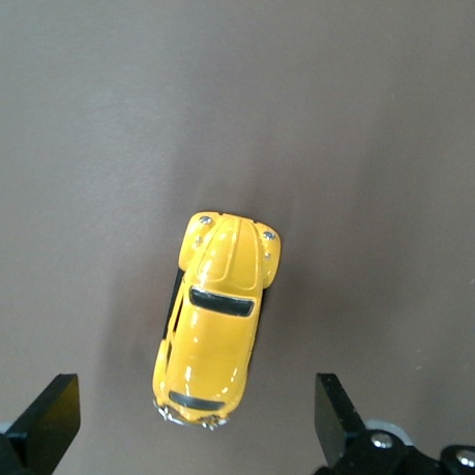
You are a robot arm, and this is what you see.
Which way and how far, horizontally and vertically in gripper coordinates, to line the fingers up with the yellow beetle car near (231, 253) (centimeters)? 1.4 cm to the right, 5.0 cm up.
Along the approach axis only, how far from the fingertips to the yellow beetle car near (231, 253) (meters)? 0.026 m.
